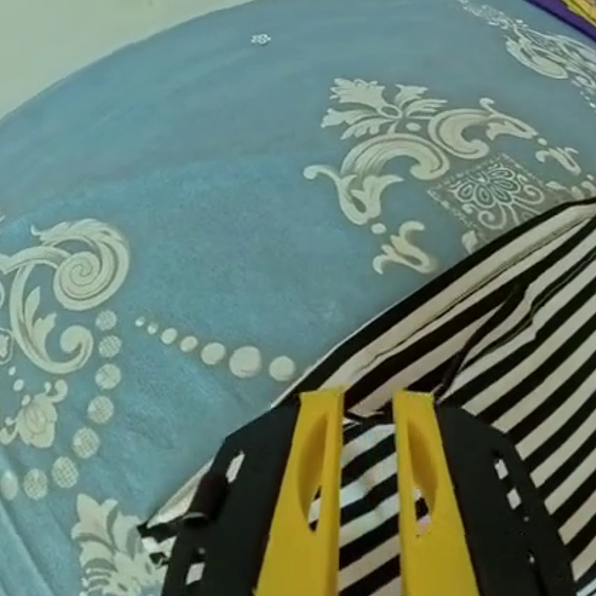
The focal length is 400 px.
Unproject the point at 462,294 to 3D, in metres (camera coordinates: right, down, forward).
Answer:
(0.118, -0.006, 0.277)

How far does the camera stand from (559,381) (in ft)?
0.78

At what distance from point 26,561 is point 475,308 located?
36.4 centimetres

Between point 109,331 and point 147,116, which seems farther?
point 147,116

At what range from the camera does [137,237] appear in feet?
1.07

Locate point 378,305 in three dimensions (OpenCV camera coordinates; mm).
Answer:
(57, 5, 282)

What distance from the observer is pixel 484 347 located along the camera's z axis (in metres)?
0.25

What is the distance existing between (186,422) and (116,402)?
54 mm

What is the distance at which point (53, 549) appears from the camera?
0.21 m

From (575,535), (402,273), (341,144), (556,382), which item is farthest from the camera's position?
(341,144)

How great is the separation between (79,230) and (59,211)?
0.137 ft

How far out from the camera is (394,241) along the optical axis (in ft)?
1.02

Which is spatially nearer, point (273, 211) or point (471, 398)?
point (471, 398)

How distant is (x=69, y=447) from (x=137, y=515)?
7.1 cm

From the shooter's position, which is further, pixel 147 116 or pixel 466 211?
pixel 147 116

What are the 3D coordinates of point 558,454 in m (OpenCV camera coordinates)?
(0.170, 0.095, 0.211)

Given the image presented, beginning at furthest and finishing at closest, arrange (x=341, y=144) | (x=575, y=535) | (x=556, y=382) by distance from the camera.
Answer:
(x=341, y=144) → (x=556, y=382) → (x=575, y=535)

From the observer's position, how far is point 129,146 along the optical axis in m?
0.39

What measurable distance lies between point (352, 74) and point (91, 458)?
45.3 centimetres

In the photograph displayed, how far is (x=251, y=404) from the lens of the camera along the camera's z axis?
0.25 metres

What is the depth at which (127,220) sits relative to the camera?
33.6 centimetres

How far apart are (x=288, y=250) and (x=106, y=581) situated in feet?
0.85

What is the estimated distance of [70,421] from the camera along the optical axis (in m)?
0.25
